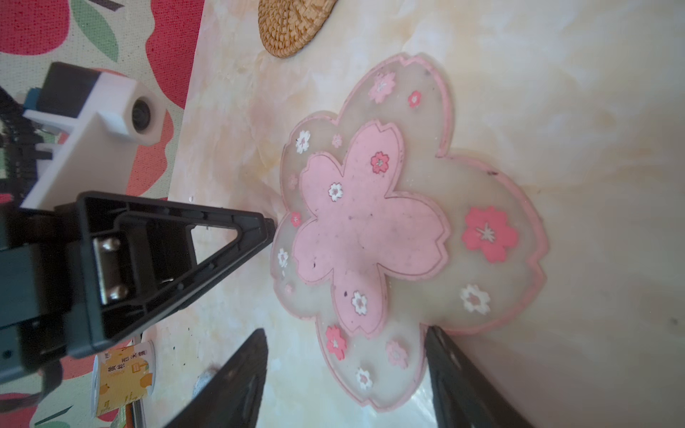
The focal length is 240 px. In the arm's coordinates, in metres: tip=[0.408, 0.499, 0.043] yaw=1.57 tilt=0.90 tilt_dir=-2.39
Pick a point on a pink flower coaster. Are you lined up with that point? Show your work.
Pink flower coaster: pixel (410, 241)
Spot straight below the gripper: (377, 330)
Gap right in the picture: about 0.019 m
Gap up in the picture: about 0.039 m
Picture right, in the arm's axes = (cos(yaw), sin(yaw)) = (cos(1.57), sin(1.57)) = (0.001, 1.000)
Picture up, in the arm's axes = (-sin(yaw), cos(yaw)) = (-1.000, 0.001)
Move = gap right * picture right + gap up * picture up = 0.019 * (0.001, 1.000) + 0.039 * (-1.000, 0.001) = (-0.039, 0.019) m
Goal = tip + move = (0.408, 0.499) + (-0.039, 0.019) = (0.369, 0.518) m
Length of the move = sqrt((-0.039)^2 + 0.019^2) = 0.043 m
Lined up (within 0.02 m)? 0.043 >= 0.02, so no
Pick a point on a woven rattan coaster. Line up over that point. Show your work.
Woven rattan coaster: pixel (291, 20)
Spot straight below the gripper: (377, 330)
Gap right in the picture: about -0.066 m
Gap up in the picture: about 0.191 m
Picture right, in the arm's axes = (cos(yaw), sin(yaw)) = (cos(1.57), sin(1.57)) = (0.001, 1.000)
Picture up, in the arm's axes = (-sin(yaw), cos(yaw)) = (-1.000, 0.001)
Move = gap right * picture right + gap up * picture up = -0.066 * (0.001, 1.000) + 0.191 * (-1.000, 0.001) = (-0.191, -0.066) m
Goal = tip + move = (0.408, 0.499) + (-0.191, -0.066) = (0.217, 0.433) m
Length of the move = sqrt((-0.191)^2 + (-0.066)^2) = 0.202 m
Lined up before moving (within 0.02 m)? 0.202 >= 0.02, so no
